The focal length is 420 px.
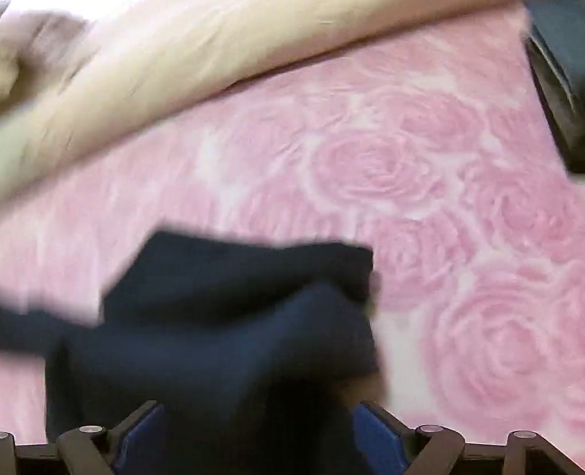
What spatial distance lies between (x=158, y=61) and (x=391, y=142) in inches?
16.39

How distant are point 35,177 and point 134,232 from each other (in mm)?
315

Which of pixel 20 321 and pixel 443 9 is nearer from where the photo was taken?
pixel 20 321

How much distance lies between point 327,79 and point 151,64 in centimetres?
29.3

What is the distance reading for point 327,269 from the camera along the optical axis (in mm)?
373

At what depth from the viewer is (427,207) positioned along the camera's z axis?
435mm

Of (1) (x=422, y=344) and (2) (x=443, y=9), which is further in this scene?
(2) (x=443, y=9)

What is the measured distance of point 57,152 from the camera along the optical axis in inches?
26.10

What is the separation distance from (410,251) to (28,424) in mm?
465

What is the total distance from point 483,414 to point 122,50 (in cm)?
80.6

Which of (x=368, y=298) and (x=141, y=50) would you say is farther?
(x=141, y=50)

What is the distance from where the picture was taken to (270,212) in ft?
1.606

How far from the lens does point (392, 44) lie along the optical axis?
0.644 metres

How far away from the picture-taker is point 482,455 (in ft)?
0.252

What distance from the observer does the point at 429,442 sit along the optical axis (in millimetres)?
83

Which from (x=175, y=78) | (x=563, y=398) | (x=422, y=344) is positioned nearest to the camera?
(x=563, y=398)

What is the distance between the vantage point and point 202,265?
0.417 metres

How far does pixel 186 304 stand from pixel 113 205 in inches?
11.59

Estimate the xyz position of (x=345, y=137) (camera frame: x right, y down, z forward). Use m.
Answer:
(0.069, -0.130, 0.536)

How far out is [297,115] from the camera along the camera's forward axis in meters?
0.589

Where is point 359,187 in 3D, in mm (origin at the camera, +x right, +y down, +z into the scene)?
(76, -58, 480)

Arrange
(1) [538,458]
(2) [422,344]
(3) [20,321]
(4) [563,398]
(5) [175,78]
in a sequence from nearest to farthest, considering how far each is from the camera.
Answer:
(1) [538,458], (4) [563,398], (2) [422,344], (3) [20,321], (5) [175,78]

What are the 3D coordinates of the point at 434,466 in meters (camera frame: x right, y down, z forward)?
(0.029, 0.044, 0.072)
